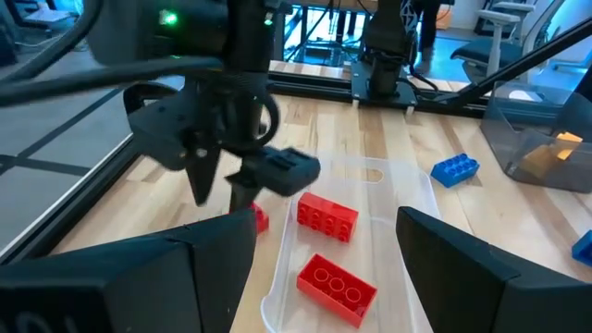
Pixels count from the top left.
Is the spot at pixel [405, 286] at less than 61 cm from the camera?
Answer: Yes.
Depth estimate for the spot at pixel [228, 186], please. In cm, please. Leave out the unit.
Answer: 39.0
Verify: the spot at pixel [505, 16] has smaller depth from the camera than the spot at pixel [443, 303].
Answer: No.
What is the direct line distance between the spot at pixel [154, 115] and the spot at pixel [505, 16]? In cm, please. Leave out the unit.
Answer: 239.4
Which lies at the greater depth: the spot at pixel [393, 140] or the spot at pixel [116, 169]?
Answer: spot at pixel [393, 140]
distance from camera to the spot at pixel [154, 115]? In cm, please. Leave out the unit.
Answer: 21.2
